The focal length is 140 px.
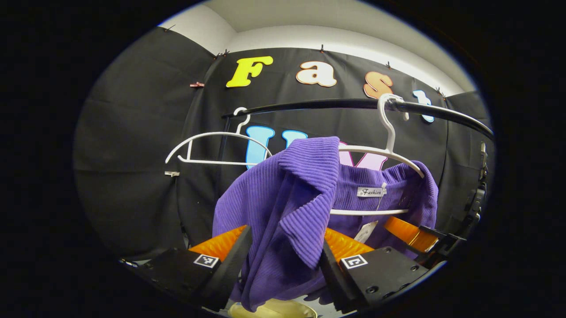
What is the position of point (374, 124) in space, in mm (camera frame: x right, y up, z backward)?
(478, 219, -605)

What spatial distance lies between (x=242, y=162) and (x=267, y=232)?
66.4 cm

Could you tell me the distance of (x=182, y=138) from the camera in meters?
0.83

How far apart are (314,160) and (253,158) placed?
651mm

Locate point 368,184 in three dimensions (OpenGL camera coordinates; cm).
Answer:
(12.5, -3.9, -17.8)

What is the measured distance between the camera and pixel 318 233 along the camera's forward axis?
0.08 m

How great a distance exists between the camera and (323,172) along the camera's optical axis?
110 millimetres

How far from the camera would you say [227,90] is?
2.577ft

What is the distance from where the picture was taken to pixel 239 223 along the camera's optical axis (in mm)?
151

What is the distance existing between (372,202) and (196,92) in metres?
1.25

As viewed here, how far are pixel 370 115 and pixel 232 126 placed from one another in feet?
2.58

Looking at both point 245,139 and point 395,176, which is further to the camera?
point 245,139

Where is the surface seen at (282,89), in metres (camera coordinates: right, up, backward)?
(-0.001, 0.463, -0.707)

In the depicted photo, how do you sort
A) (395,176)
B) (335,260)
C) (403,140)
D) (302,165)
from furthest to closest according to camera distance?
(403,140)
(395,176)
(302,165)
(335,260)

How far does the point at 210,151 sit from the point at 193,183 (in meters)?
0.29

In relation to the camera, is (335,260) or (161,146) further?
(161,146)

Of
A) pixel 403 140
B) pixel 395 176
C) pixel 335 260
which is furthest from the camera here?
pixel 403 140

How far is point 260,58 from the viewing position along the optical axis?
0.73m

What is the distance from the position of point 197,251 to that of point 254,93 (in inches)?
34.18

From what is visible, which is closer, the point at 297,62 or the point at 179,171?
the point at 297,62

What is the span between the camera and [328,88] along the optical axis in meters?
0.66

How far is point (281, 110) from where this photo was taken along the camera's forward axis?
11.19 inches

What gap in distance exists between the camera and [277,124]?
28.18 inches
